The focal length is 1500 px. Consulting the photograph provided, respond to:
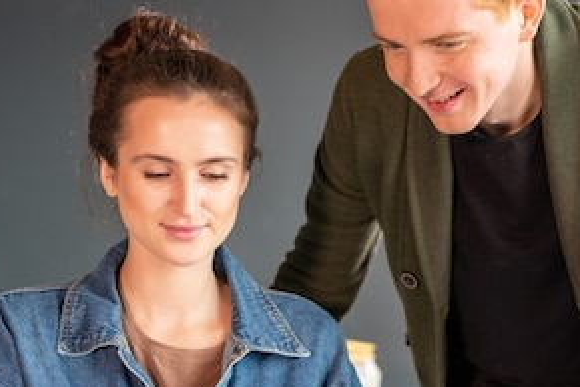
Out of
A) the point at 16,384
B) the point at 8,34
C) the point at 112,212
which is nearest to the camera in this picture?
the point at 16,384

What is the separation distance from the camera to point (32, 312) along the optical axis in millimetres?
1641

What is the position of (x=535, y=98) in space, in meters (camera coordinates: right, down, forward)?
(0.29, -0.11, 1.79)

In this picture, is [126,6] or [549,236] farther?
[126,6]

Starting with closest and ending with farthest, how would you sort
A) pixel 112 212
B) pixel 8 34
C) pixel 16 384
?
pixel 16 384 → pixel 112 212 → pixel 8 34

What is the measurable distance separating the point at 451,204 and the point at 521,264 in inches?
4.3

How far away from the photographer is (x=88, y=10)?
187 inches

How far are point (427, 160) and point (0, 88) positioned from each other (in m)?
3.14

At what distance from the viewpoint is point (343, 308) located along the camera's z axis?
2001mm

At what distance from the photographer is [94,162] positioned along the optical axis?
1.84m

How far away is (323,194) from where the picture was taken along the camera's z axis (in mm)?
1971

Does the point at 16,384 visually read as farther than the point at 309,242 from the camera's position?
No

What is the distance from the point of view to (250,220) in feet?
15.4

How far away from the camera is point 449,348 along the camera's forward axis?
192 centimetres

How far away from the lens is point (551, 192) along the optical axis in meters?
1.77

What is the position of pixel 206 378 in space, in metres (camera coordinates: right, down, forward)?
(-0.09, 0.21, 1.69)

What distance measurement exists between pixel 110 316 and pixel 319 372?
0.25 m

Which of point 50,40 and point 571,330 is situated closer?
point 571,330

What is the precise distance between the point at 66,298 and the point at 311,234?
0.43m

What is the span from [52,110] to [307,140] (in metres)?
0.82

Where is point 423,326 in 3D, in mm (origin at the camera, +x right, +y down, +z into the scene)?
(169, 168, 1905)

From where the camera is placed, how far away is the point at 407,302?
190 centimetres

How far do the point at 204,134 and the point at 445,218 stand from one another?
0.32 meters
